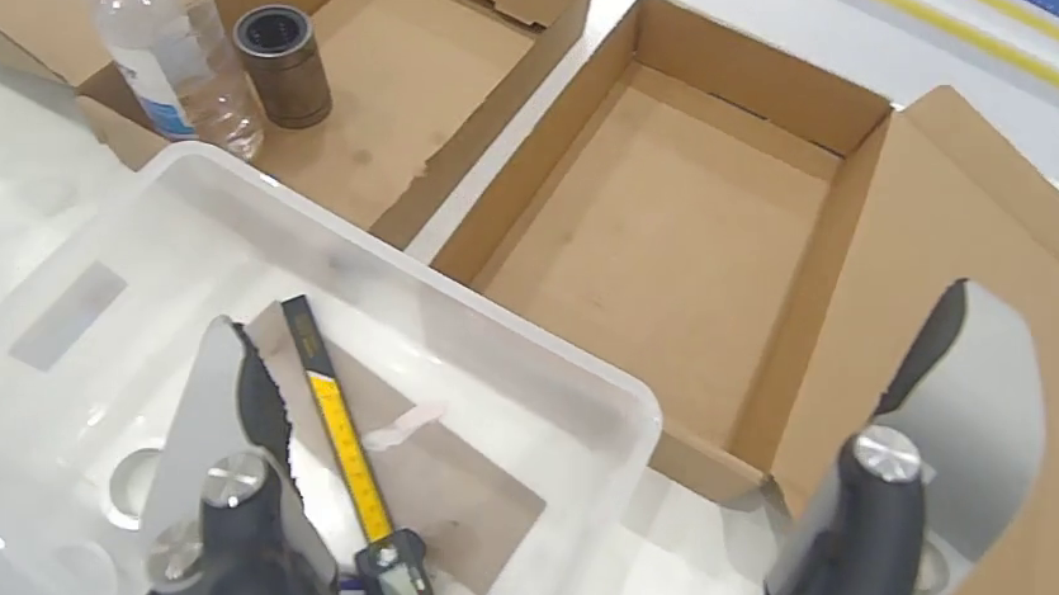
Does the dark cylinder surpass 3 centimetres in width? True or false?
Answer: True.
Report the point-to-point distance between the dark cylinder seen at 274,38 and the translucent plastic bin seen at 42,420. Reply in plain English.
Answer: 28.2 centimetres
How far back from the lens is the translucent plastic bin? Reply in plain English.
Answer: I'd estimate 31.5 centimetres.
